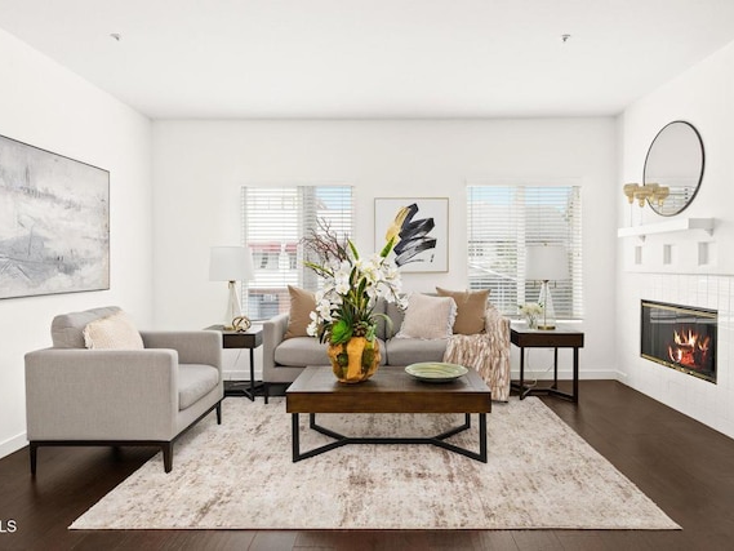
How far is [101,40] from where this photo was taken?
11.8 feet

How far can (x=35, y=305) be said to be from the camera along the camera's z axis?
3.73 meters

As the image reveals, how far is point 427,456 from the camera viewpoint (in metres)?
3.25

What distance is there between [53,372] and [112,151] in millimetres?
2497

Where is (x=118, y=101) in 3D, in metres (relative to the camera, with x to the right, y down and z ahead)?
(-2.28, -1.60, 4.91)

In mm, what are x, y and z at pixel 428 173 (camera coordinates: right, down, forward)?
(644, -1058, 5515)

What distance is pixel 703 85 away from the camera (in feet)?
12.9

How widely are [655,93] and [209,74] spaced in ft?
12.5

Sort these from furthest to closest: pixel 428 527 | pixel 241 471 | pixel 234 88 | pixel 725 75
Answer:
pixel 234 88 > pixel 725 75 > pixel 241 471 > pixel 428 527

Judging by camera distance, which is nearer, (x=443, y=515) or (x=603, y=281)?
(x=443, y=515)

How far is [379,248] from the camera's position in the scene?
5573mm

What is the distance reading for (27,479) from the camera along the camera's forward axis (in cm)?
301

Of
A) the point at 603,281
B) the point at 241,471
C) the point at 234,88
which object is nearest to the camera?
the point at 241,471

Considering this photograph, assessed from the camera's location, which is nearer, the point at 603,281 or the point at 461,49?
the point at 461,49

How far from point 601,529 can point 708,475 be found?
3.51 feet

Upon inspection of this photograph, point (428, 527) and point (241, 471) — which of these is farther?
point (241, 471)

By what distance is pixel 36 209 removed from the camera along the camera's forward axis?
370 cm

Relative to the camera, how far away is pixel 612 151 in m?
5.44

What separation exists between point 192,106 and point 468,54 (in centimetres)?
271

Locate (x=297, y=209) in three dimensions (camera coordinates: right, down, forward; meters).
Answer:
(-0.73, -0.69, 5.58)

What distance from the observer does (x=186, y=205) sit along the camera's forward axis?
18.3ft

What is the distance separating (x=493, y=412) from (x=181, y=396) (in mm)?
2369

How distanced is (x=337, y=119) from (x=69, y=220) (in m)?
2.69
